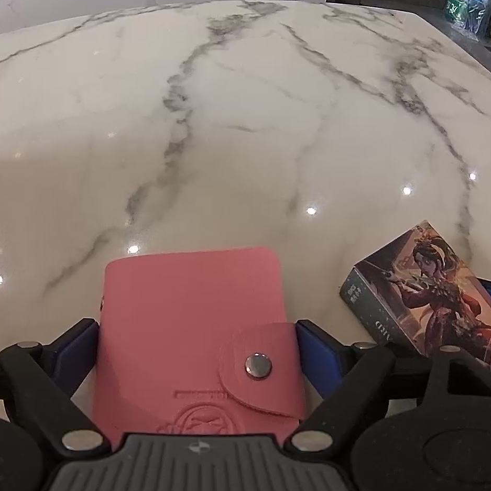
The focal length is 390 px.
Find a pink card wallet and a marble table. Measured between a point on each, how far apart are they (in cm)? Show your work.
Pink card wallet: pixel (191, 334), depth ≈ 13.3 cm
Marble table: pixel (249, 119), depth ≈ 25.3 cm
Offset in the image plane ≈ 11.7 cm
Depth offset = 25.3 − 13.3 = 12.0 cm
Total distance = √(offset in the image plane² + depth offset²) = √(11.7² + 12.0²) = 16.8 cm
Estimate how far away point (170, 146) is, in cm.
23.4
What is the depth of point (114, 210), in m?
0.202
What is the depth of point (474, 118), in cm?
27.8
